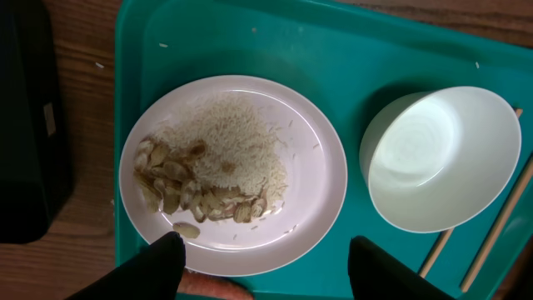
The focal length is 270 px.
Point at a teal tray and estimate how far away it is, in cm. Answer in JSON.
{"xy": [356, 57], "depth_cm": 21.4}
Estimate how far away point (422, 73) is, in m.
0.224
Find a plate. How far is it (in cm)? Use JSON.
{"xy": [236, 249], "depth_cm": 26.8}
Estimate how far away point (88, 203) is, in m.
0.243
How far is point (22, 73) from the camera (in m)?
0.162
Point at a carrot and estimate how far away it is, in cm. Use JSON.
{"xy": [201, 284], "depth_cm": 26.7}
